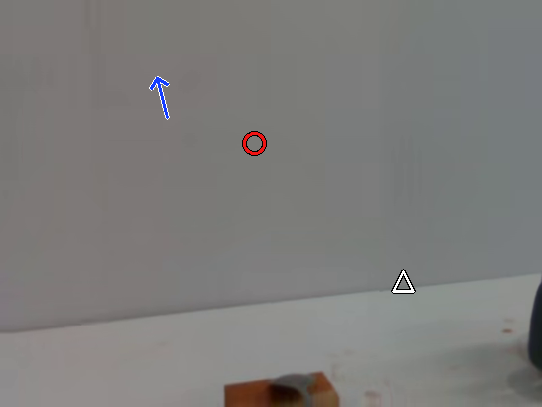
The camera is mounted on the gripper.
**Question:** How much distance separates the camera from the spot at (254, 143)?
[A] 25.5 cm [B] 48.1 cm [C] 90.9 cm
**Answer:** B

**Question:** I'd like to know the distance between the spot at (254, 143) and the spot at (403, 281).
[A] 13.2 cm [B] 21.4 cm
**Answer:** B

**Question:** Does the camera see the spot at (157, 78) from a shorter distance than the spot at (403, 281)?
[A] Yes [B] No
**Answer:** A

